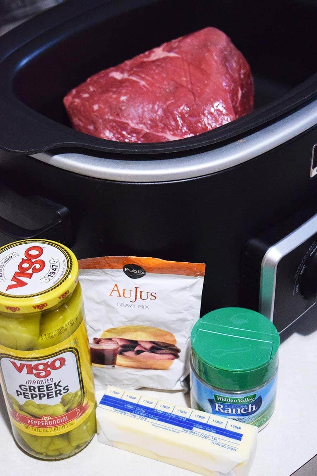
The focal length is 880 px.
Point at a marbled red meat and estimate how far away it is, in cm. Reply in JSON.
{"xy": [166, 92], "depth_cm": 81.8}
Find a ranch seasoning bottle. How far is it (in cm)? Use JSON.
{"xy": [235, 365], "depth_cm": 67.0}
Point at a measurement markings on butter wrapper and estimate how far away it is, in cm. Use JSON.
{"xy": [171, 420], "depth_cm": 69.3}
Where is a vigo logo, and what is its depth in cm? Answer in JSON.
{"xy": [40, 367], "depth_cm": 64.3}
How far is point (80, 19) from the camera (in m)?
0.847
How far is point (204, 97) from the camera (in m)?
0.809
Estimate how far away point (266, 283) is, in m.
0.725
